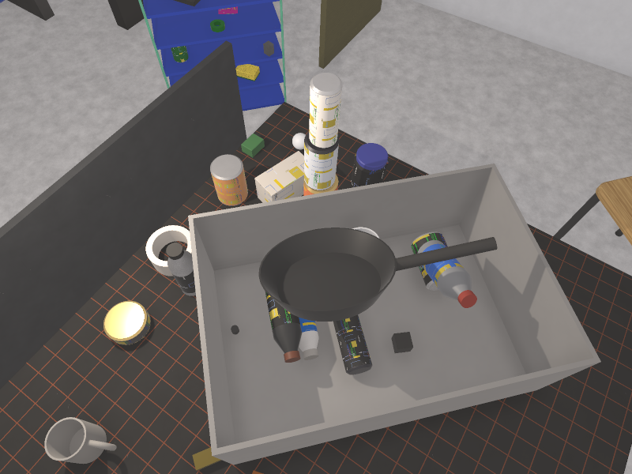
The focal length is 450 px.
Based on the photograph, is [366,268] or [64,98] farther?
[64,98]

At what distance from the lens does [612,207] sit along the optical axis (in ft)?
4.837

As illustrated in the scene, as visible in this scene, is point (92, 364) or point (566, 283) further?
point (566, 283)

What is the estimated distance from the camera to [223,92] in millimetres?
1300

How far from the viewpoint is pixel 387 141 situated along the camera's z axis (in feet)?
7.214

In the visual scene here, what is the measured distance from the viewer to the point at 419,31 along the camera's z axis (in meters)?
2.634

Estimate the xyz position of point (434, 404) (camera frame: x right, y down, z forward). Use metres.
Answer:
(0.182, 0.259, 0.686)

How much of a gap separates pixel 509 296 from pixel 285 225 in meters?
0.476

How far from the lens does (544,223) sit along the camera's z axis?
1.983 metres

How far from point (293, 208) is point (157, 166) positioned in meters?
0.552

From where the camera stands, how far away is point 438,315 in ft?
3.119

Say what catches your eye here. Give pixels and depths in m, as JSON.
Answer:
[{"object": "bottle", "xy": [449, 276], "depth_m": 0.806}, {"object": "can", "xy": [325, 109], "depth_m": 0.742}, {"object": "jar", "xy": [369, 165], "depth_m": 1.013}]

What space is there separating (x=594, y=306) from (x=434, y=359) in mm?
388

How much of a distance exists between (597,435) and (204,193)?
3.195 feet

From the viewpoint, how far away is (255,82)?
2.166 metres

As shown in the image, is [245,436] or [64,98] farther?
[64,98]

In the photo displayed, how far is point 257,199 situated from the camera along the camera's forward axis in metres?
1.092

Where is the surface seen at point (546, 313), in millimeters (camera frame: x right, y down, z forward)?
(410, 136, 793)
